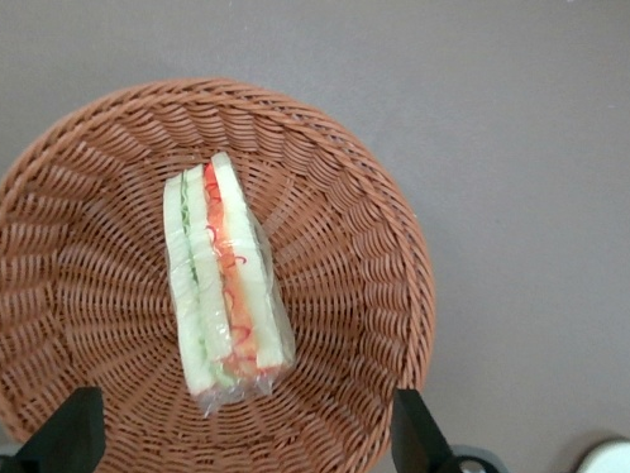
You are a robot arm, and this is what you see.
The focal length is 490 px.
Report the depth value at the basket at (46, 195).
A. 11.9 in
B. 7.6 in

A.

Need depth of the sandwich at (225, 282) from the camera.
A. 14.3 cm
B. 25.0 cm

B.

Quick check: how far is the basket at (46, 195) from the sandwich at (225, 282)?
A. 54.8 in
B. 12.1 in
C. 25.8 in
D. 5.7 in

D.

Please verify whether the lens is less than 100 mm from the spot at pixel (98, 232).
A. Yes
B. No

B.

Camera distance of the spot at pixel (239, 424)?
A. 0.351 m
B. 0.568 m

A.

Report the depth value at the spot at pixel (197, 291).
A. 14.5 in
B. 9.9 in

B.

